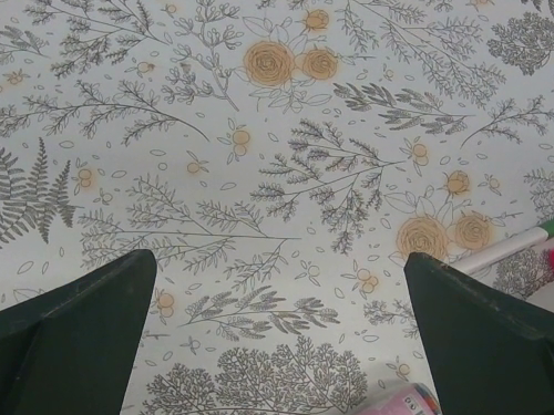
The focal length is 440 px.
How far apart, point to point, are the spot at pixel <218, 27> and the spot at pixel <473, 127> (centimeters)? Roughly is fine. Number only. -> 22
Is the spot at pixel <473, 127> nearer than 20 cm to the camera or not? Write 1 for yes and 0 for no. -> 0
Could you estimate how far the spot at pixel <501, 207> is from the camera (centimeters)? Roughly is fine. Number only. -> 33
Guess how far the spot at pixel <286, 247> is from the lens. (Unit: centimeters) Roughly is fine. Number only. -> 32
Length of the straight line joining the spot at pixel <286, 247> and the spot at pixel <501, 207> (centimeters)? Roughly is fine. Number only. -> 17
